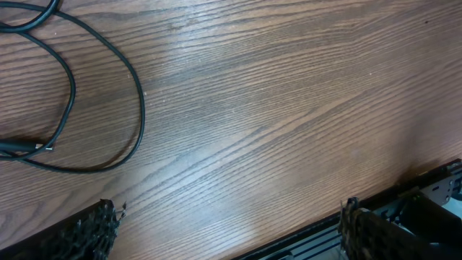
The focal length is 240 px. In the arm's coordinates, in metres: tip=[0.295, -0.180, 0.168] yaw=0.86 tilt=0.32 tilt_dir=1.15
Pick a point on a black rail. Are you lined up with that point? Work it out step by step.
Black rail: pixel (292, 239)
Spot straight below the gripper: (182, 104)
Error right in the image ≈ 0.160 m
Error up in the image ≈ -0.237 m
Image right, in the arm's axes = (cos(yaw), sin(yaw)) = (cos(0.86), sin(0.86)) = (0.652, 0.758)
Image up, in the arm's axes = (-sin(yaw), cos(yaw)) = (-0.758, 0.652)
Move = error right × image right + error up × image up = 0.160 × (0.652, 0.758) + (-0.237) × (-0.758, 0.652) = (0.284, -0.033) m
Target = tip + move = (0.295, -0.180) + (0.284, -0.033) = (0.579, -0.213) m
Distance to move = √(0.284² + (-0.033)²) = 0.286 m
Lined up (within 0.02 m)? 0.286 ≥ 0.02, so no
